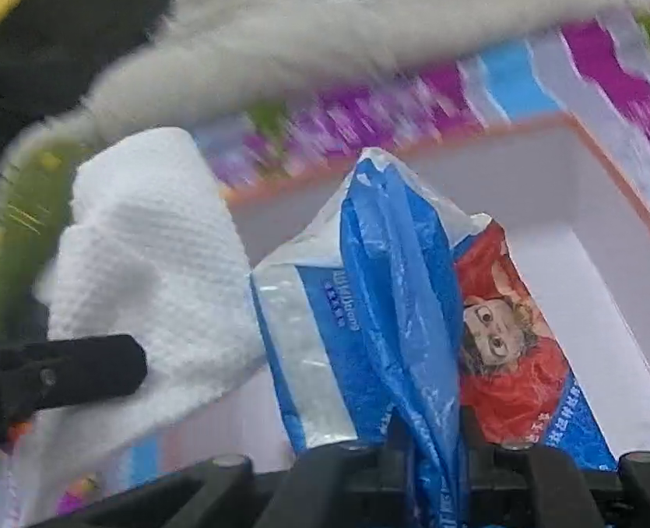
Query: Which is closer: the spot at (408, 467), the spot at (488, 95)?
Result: spot at (408, 467)
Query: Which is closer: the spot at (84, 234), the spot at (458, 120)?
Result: spot at (84, 234)
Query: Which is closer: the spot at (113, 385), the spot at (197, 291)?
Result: spot at (113, 385)
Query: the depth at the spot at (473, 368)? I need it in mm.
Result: 147
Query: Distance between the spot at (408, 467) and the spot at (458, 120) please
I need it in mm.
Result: 535
